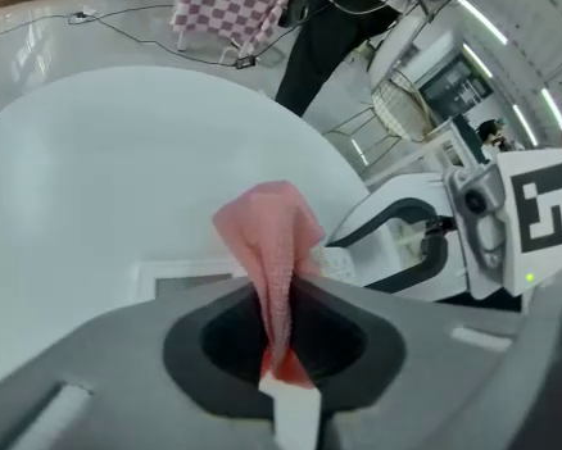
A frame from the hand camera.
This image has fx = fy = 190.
Relative to the pink cloth at 272,242, how far back does the spot at 184,230 sit?
45 millimetres

Where along the depth axis is the spot at 222,144, counting from the camera?
180 millimetres

Determine whether the spot at 114,117 or the spot at 158,30 is closer to the camera.
the spot at 114,117

